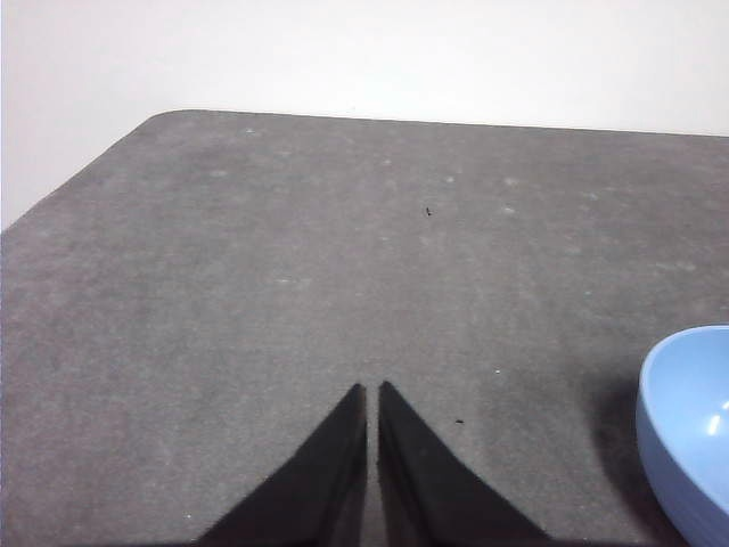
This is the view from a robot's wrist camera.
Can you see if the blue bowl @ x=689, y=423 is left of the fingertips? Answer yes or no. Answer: no
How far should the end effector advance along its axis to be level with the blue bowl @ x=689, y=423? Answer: 4.4in
